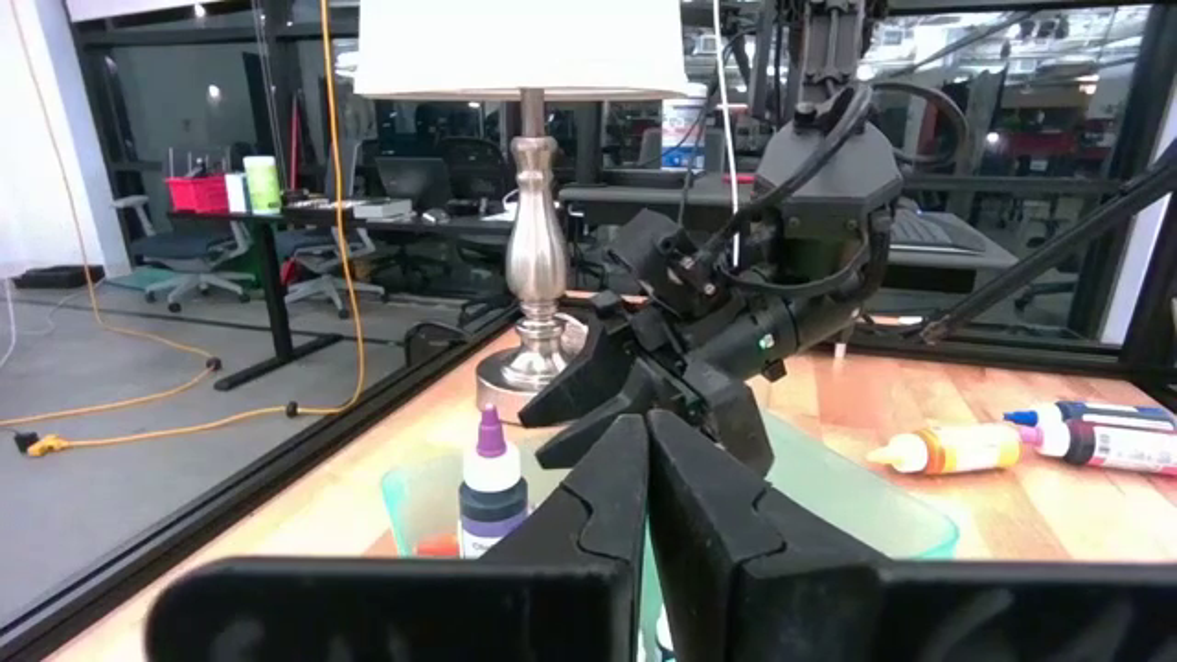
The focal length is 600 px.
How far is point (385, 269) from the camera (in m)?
3.184
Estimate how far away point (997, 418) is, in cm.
53.8
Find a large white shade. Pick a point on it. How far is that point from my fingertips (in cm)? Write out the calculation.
Where the fingertips would meet: pixel (648, 441), depth ≈ 11.0 cm
Large white shade: pixel (447, 48), depth ≈ 47.2 cm
Ahead = object depth - fingertip depth = 47.2 - 11.0 = 36.2 cm
Right of the fingertips ≈ -12.6 cm
Down from the fingertips ≈ -24.9 cm
Distance = √(ahead² + right² + down²) = √(36.2² + (-12.6)² + (-24.9)²) = 45.7 cm
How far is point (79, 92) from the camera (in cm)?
319.7
